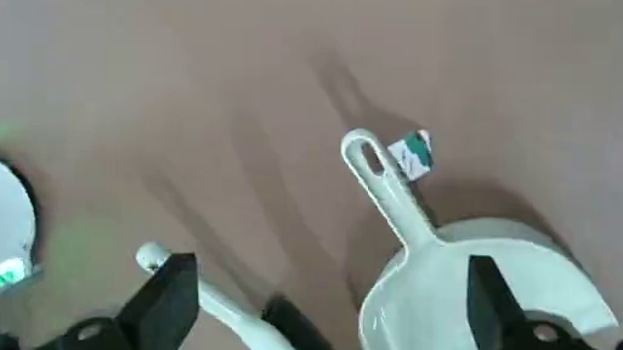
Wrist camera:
To bring the fingertips to the dustpan near (413, 322), the gripper must move 58 millimetres right, 209 millimetres down and 305 millimetres forward.
